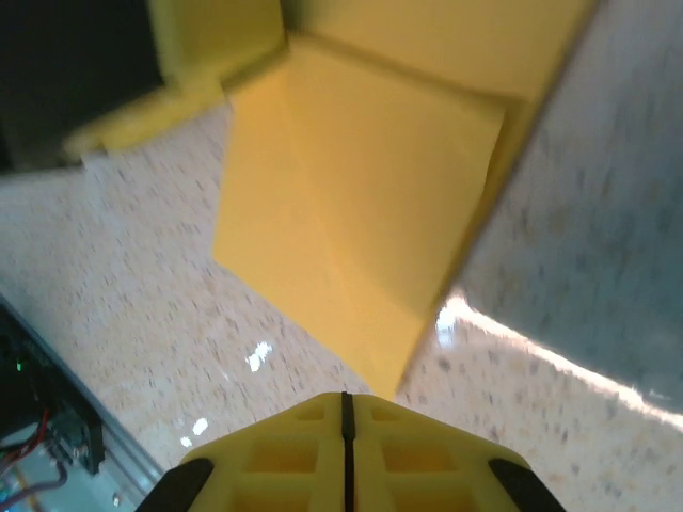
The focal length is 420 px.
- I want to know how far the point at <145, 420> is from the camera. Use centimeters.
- ~27.0 cm
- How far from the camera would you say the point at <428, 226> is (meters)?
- ~0.114 m
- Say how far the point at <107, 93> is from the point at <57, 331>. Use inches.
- ~12.5 in
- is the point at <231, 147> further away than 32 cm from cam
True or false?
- false
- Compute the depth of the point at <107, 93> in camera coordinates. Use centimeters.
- ~8.5 cm
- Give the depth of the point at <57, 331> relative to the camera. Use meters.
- ~0.331 m
